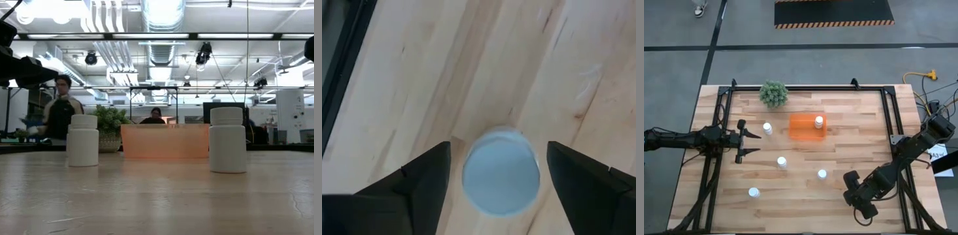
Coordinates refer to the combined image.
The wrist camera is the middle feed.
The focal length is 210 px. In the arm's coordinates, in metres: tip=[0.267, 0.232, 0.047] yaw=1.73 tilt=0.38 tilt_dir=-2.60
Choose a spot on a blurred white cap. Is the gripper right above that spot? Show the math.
Blurred white cap: at (501, 179)
Spot straight below the gripper: (503, 153)
Error right in the image ≈ -0.001 m
Error up in the image ≈ -0.011 m
Image right, in the arm's axes = (cos(yaw), sin(yaw)) = (cos(1.73), sin(1.73)) = (-0.159, 0.987)
Image up, in the arm's axes = (-sin(yaw), cos(yaw)) = (-0.987, -0.159)
Move = error right × image right + error up × image up = -0.001 × (-0.159, 0.987) + (-0.011) × (-0.987, -0.159) = (0.011, 0.001) m
Target = tip + move = (0.267, 0.232) + (0.011, 0.001) = (0.278, 0.233) m
Length of the move = √(0.011² + 0.001²) = 0.011 m
Lined up (within 0.02 m)? 0.011 < 0.02, so yes
